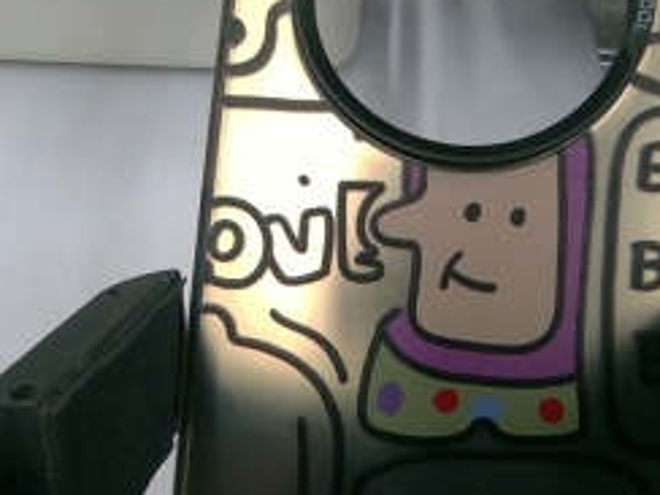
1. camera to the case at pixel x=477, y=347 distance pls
3.2 inches
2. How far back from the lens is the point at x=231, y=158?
3.5 inches
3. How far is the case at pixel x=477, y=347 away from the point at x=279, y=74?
2.0 inches
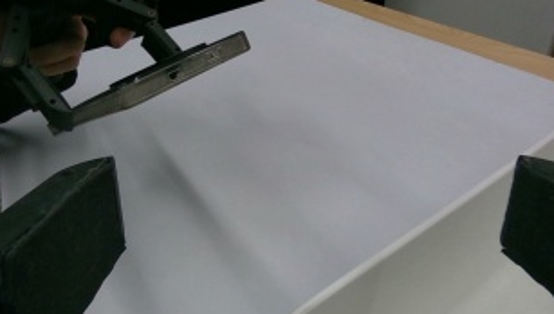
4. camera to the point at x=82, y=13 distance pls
10.5 inches
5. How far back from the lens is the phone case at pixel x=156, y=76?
6.7 inches
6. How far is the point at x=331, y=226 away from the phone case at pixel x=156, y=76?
6.3 inches
